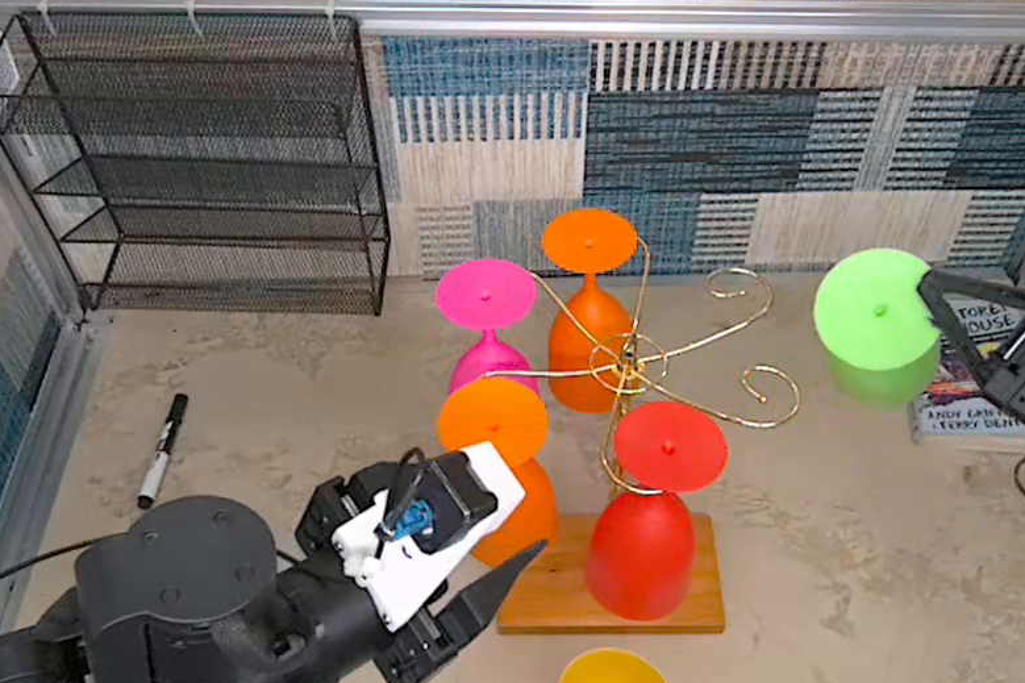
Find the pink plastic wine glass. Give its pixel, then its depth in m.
(488, 296), 0.754 m
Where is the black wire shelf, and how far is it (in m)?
(174, 162), 1.129 m
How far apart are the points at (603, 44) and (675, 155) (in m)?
0.167
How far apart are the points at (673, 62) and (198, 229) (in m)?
0.585
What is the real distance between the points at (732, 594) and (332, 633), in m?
0.607
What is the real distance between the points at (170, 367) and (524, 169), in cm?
47.1
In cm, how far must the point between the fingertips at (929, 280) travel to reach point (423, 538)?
36.5
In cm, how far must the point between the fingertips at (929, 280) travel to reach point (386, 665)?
38.5
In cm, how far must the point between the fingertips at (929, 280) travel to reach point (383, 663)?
38.5
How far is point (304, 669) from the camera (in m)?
0.435
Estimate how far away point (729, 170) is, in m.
1.159
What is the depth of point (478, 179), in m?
1.166
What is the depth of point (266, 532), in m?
0.382
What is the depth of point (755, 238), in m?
1.245
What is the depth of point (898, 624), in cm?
95.4
